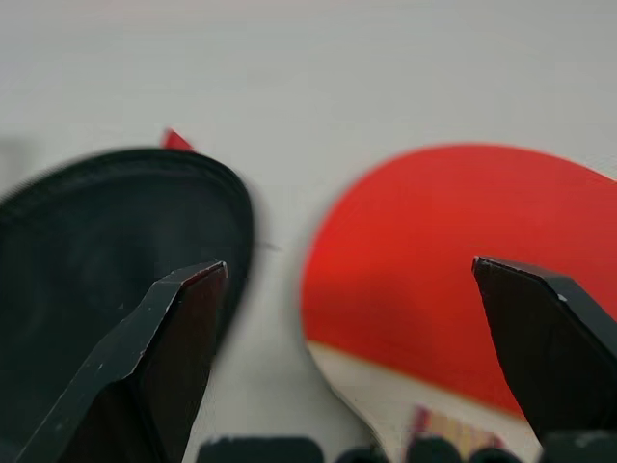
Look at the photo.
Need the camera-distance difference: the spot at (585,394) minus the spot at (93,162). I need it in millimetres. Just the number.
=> -174
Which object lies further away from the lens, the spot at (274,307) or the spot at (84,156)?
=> spot at (84,156)
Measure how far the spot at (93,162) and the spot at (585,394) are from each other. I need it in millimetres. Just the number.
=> 260
